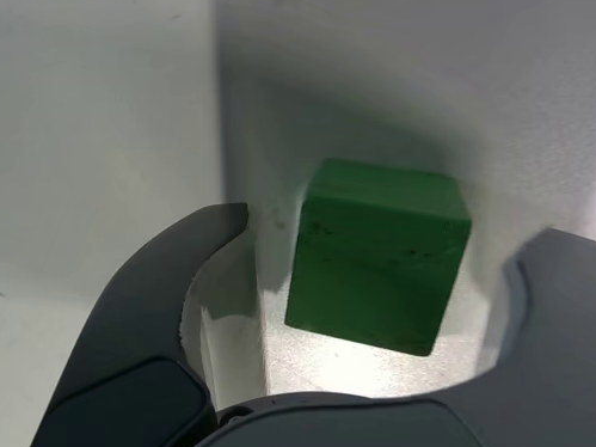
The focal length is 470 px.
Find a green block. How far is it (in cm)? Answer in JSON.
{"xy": [383, 233], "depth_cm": 11.2}
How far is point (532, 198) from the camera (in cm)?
13.5
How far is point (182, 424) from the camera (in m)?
0.07
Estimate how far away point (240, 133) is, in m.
0.15
